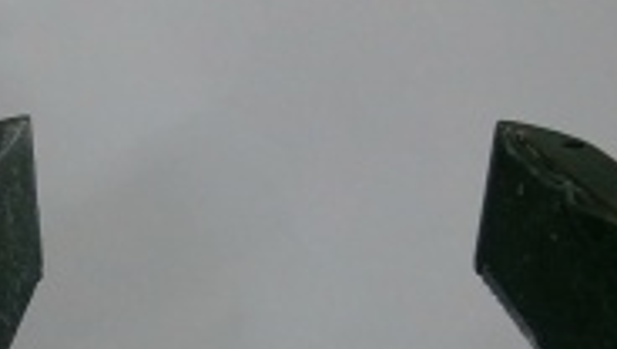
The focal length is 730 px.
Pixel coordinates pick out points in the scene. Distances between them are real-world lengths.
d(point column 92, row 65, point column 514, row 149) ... 15.7 cm.
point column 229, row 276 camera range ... 20.5 cm.
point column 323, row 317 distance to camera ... 20.8 cm.
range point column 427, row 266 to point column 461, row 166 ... 4.1 cm.
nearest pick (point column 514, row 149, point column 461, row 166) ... Point column 514, row 149.
